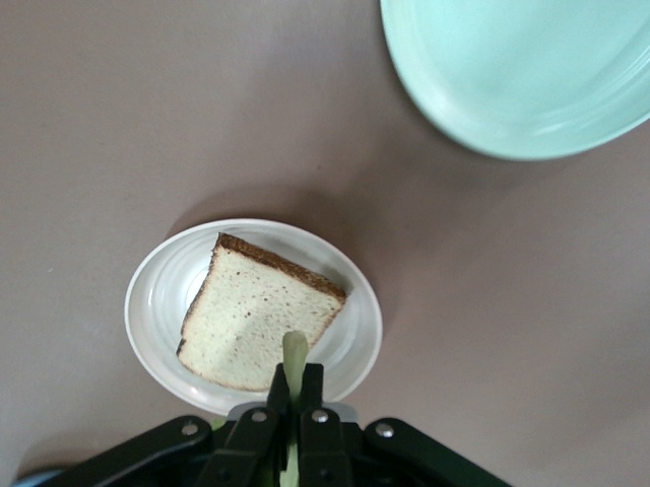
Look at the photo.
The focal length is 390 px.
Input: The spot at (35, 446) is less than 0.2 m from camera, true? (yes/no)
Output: no
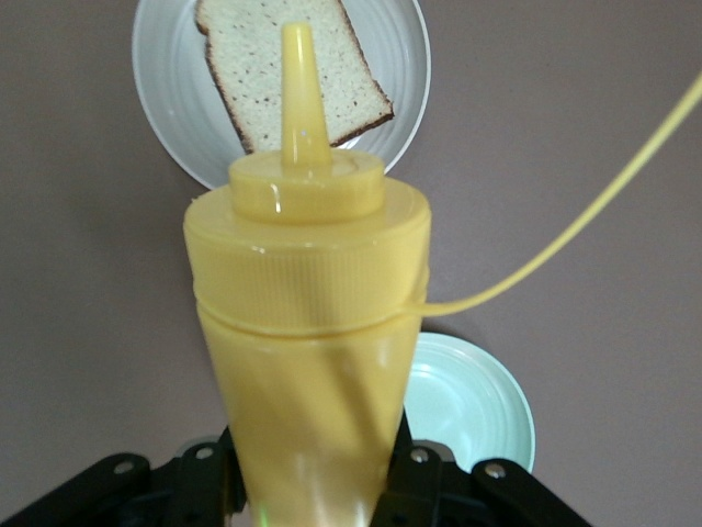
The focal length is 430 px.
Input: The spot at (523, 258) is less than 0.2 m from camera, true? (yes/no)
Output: no
